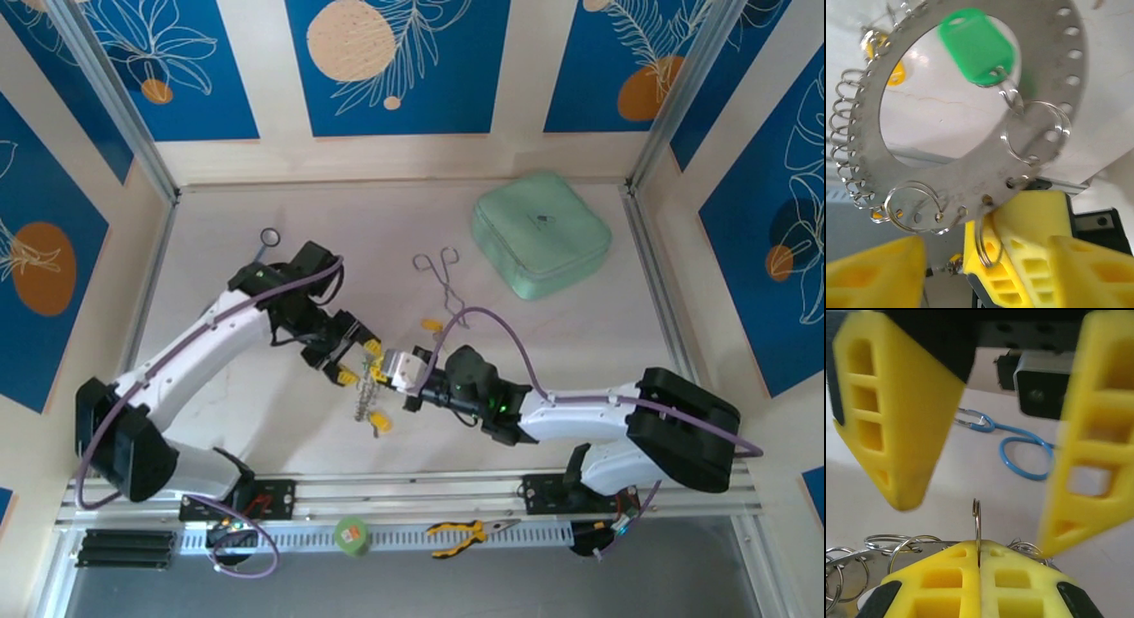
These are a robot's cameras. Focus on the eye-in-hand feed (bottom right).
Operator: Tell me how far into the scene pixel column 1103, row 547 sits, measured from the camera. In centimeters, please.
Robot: 35.9 centimeters.
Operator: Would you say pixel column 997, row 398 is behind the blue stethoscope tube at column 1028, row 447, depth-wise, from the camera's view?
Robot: Yes.
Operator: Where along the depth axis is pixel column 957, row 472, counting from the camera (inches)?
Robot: 14.6 inches.
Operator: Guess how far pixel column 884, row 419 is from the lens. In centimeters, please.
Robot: 7.2 centimeters.
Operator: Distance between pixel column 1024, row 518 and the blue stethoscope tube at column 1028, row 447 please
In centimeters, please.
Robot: 18.6 centimeters.
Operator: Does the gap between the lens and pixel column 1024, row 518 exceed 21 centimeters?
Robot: Yes.
